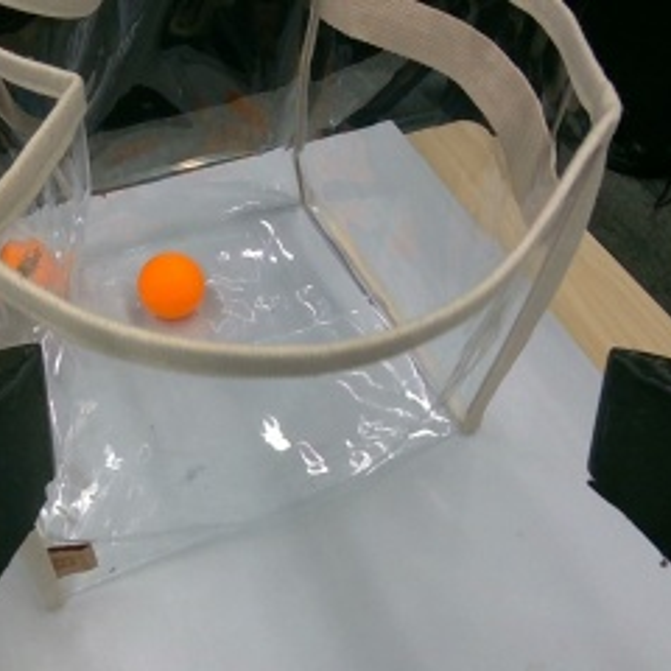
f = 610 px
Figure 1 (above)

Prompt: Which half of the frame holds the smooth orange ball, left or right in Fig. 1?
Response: Left

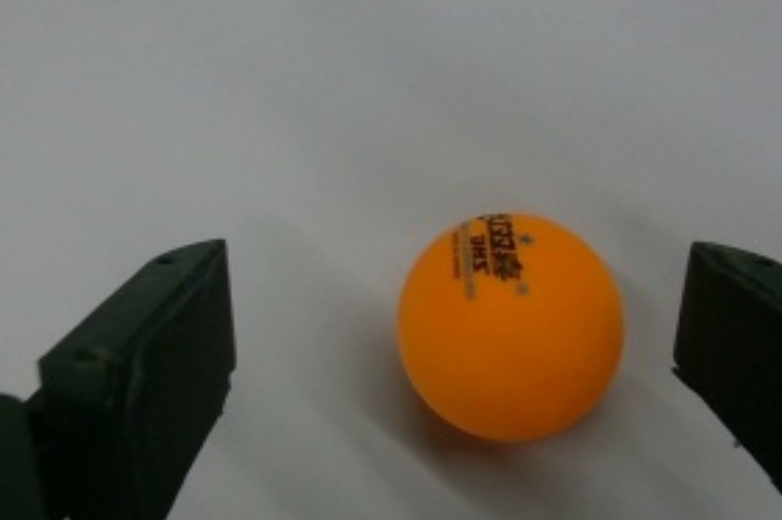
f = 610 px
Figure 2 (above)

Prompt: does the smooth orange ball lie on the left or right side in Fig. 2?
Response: Right

